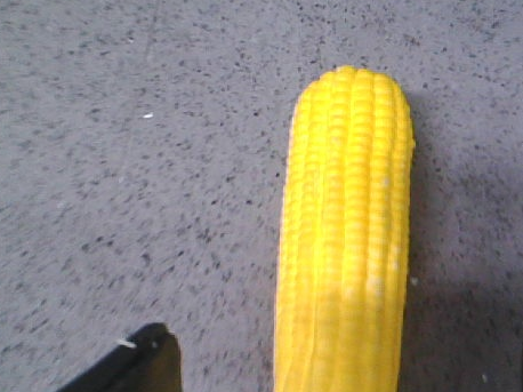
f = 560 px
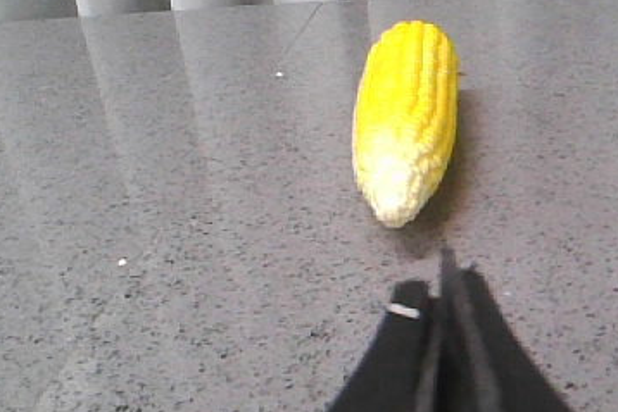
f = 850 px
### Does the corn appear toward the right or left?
right

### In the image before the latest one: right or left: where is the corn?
right

